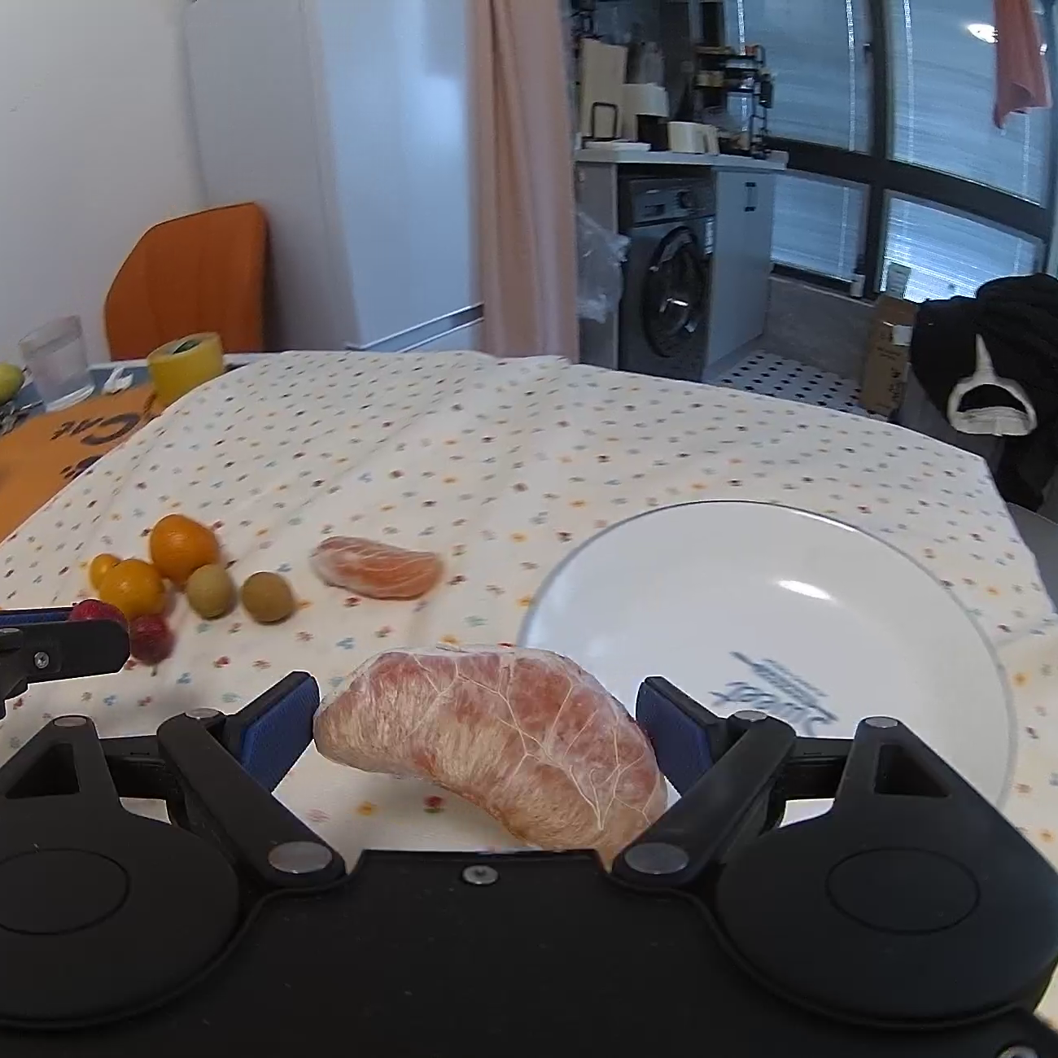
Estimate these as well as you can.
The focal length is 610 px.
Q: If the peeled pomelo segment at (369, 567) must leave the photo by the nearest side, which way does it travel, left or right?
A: left
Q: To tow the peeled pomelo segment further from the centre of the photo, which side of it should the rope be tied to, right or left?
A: left
